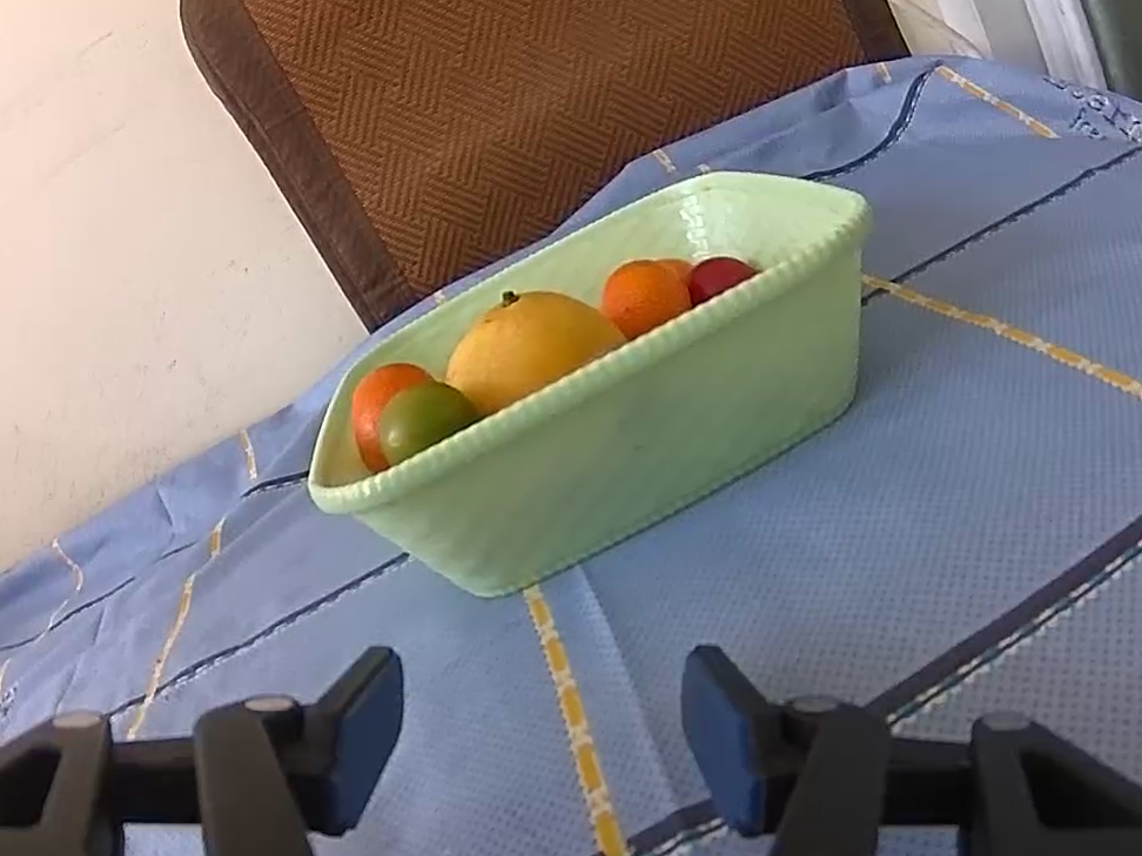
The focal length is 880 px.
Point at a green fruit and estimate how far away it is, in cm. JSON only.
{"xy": [424, 412], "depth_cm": 23.6}
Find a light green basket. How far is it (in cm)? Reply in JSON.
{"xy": [744, 376], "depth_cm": 21.5}
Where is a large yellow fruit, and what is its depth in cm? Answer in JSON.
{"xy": [535, 338], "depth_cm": 25.0}
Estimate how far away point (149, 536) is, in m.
0.505
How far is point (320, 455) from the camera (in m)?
0.257
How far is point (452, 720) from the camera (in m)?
0.205
